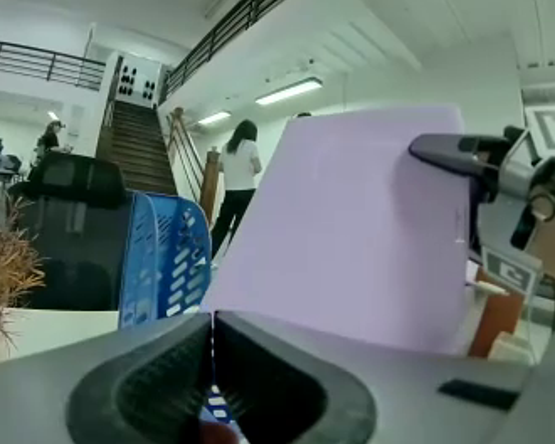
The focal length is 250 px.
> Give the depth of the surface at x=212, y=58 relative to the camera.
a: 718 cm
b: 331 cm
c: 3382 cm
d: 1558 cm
b
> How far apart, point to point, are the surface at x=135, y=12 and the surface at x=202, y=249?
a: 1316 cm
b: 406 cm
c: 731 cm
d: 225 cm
c
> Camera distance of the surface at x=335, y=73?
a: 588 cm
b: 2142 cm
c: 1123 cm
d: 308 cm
d
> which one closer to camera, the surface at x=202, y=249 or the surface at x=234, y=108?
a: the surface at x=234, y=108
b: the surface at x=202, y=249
b
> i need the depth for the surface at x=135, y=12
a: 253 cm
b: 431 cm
b
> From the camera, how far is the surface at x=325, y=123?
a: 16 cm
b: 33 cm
b
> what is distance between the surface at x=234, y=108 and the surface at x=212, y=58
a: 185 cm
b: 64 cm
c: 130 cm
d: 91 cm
c
